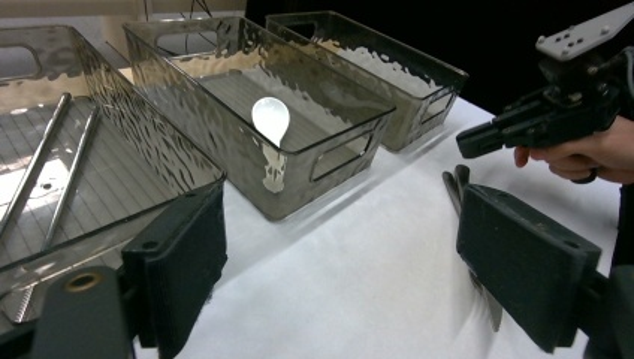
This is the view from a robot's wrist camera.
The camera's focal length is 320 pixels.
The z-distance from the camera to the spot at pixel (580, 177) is 33.9 centimetres.
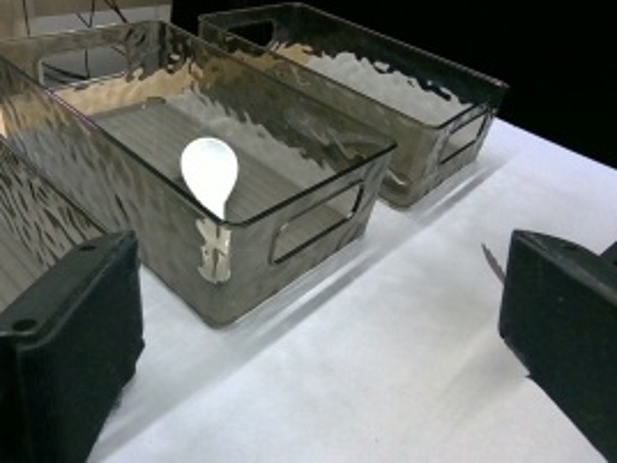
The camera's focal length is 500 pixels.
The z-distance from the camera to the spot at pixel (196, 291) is 27.1 centimetres.
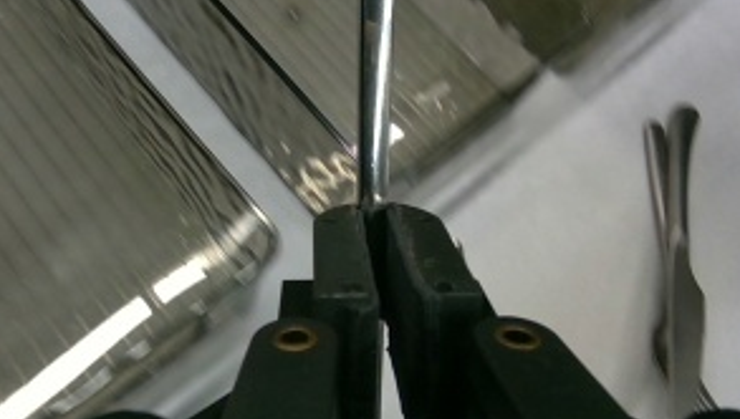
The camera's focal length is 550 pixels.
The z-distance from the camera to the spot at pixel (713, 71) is 40.3 centimetres.
